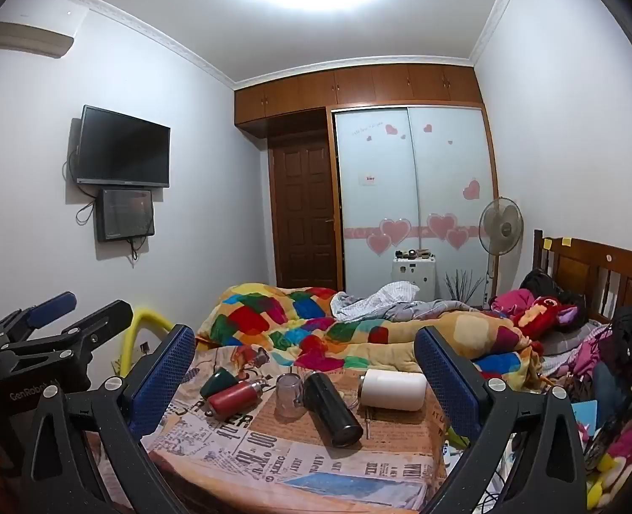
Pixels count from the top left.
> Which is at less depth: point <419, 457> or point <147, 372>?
point <147, 372>
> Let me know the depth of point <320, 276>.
3.20 m
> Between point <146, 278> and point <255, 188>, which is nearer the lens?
point <146, 278>
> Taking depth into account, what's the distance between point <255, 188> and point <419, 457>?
3.10 m
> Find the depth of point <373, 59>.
2.00 m
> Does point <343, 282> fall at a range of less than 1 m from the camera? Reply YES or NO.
NO
